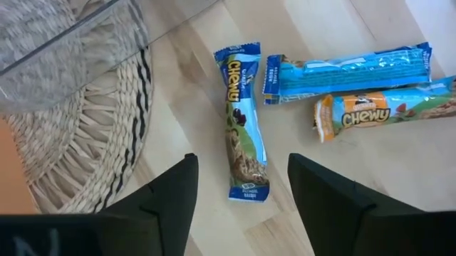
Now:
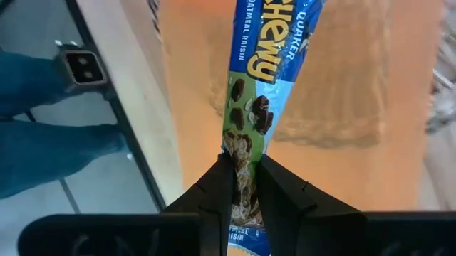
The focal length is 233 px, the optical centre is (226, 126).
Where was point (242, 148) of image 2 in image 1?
moved
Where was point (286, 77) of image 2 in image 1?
moved
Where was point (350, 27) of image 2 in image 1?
out of view
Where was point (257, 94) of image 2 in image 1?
moved
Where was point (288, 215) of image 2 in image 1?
on the gripper
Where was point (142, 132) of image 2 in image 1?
out of view
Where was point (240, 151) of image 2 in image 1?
moved
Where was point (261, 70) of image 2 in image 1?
moved
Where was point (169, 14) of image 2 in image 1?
out of view
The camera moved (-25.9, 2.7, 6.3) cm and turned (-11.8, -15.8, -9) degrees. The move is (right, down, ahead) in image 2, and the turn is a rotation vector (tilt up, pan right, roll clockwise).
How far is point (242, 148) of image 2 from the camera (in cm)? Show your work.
In image 1: it moved, so can't triangulate
Depth by eye ≈ 9.3 cm
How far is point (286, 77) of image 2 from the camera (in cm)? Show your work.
In image 1: it moved, so can't triangulate
Depth by eye ≈ 8.5 cm
